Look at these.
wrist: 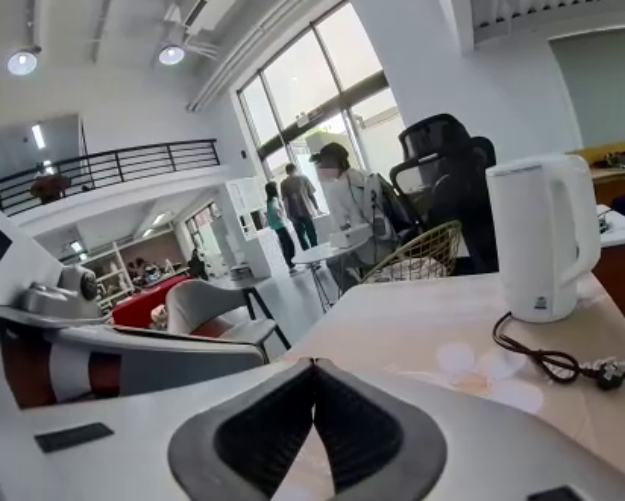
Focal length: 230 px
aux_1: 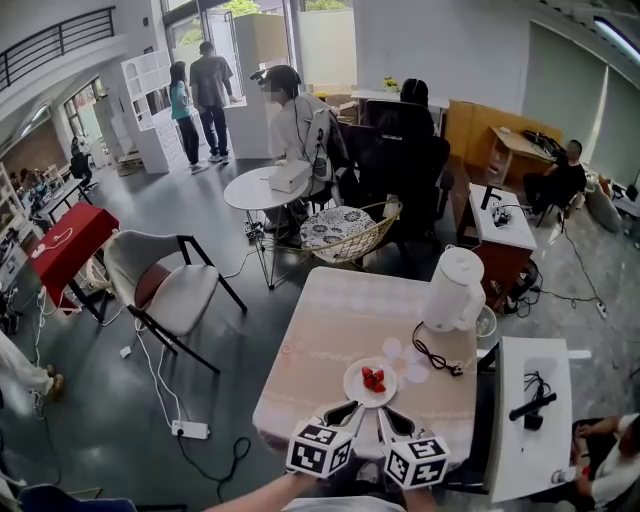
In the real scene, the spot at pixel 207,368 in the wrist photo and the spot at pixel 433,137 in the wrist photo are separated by 44.6 in, point to point.
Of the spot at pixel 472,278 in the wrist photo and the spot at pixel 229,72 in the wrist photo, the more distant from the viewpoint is the spot at pixel 229,72 in the wrist photo.
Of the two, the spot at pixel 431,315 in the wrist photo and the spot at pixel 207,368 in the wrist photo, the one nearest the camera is the spot at pixel 207,368 in the wrist photo.
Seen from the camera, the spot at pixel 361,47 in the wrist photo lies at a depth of 130.8 in.
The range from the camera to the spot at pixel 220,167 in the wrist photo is 214.2 in.
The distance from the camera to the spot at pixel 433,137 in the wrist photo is 35.0 in.
